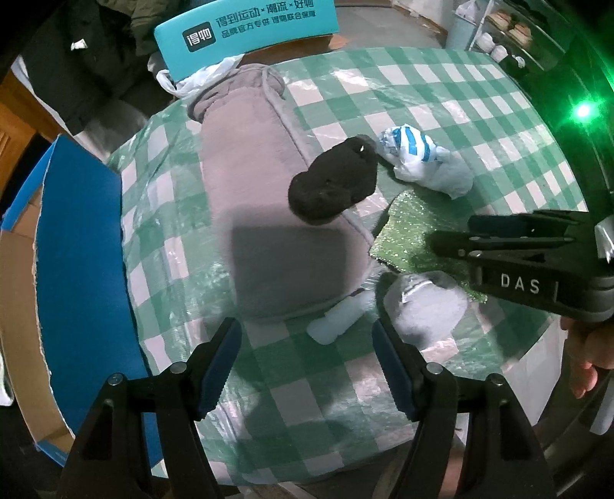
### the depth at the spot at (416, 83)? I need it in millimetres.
approximately 209 mm

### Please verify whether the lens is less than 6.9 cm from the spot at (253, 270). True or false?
false

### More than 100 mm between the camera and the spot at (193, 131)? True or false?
true

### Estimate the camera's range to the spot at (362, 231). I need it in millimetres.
approximately 163 mm

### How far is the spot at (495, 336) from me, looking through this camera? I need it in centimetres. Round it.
approximately 15 cm

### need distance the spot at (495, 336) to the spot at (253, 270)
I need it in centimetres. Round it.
approximately 21 cm

